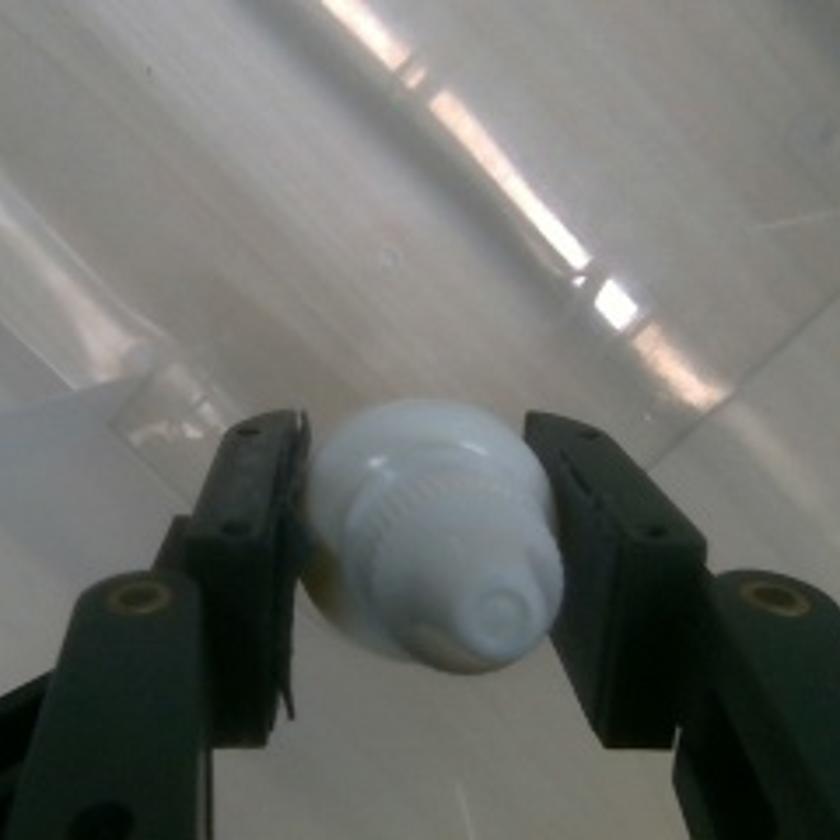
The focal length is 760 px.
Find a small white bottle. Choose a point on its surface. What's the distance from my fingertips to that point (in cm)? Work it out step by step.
Where the fingertips would meet: at (398, 464), depth ≈ 11.2 cm
Small white bottle: at (435, 572), depth ≈ 7.3 cm
Forward = object depth − fingertip depth = 7.3 − 11.2 = -3.9 cm
Right of the fingertips ≈ 0.1 cm
Down from the fingertips ≈ 0.8 cm
Straight-line distance = √(forward² + right² + down²) = √((-3.9)² + 0.1² + 0.8²) = 4.0 cm
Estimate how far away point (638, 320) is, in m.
0.163
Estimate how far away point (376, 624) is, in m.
0.080
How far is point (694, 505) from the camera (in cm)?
17.0
